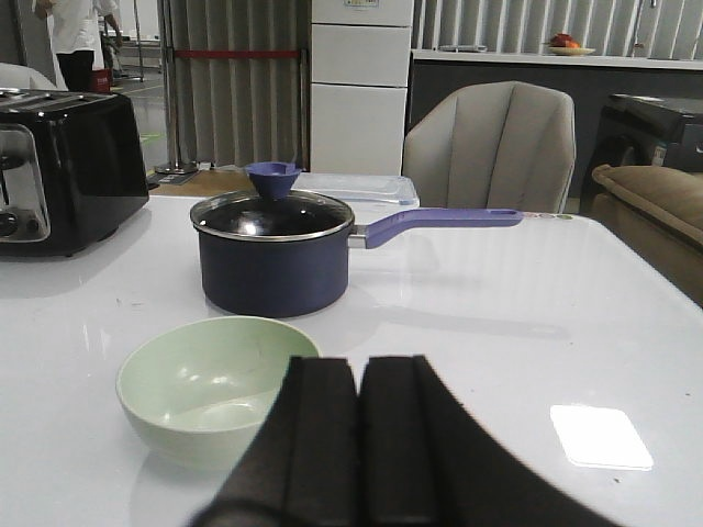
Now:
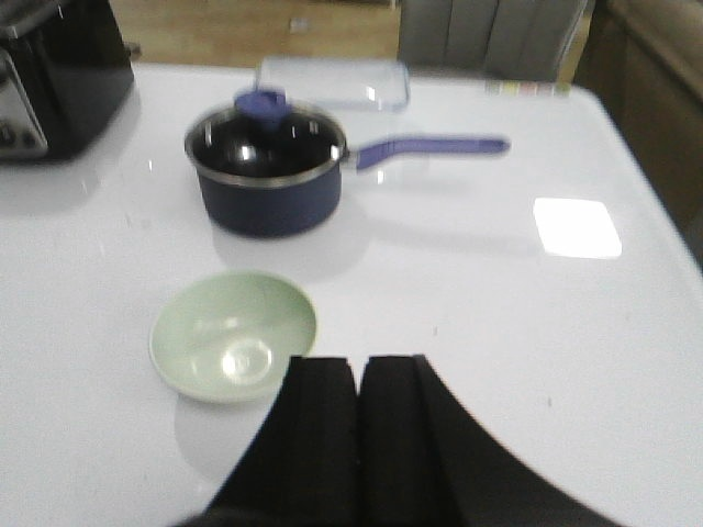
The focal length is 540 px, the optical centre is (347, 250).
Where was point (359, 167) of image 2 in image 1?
[368, 245]
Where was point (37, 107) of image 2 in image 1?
[47, 193]
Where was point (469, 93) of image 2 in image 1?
hidden
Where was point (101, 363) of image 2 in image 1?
[58, 424]
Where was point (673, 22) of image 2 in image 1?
[659, 186]
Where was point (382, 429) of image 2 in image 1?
on the gripper
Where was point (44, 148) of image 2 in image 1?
[46, 233]
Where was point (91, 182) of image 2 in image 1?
[87, 272]
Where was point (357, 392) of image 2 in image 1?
on the gripper
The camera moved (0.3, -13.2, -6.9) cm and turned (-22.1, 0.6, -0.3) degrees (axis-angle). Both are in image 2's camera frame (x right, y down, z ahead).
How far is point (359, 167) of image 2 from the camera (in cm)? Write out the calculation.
In image 1: (368, 245)
Lens distortion: small
Without the rotation = (368, 245) rotated by (22.1, -0.6, 0.3) degrees = (364, 25)
Shift in y = 25 - 167 = -142 px
Pixels from centre = 25 - 250 = -225 px
Depth = (focal length · move down - pixels from centre · move ahead) / shift = (540 · (-13.2) - (-225) · (-6.9)) / (-142) = (-7128 - 1552.5) / (-142) = -8680.5 / (-142) = 61.1 cm
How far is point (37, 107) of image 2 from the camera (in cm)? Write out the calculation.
In image 1: (47, 193)
Lens distortion: small
Without the rotation = (47, 193) rotated by (22.1, -0.6, 0.3) degrees = (1, -42)
Shift in y = -42 - 107 = -149 px
Pixels from centre = -42 - 250 = -292 px
Depth = (focal length · move down - pixels from centre · move ahead) / shift = (540 · (-13.2) - (-292) · (-6.9)) / (-149) = (-7128 - 2014.8) / (-149) = -9142.8 / (-149) = 61.4 cm
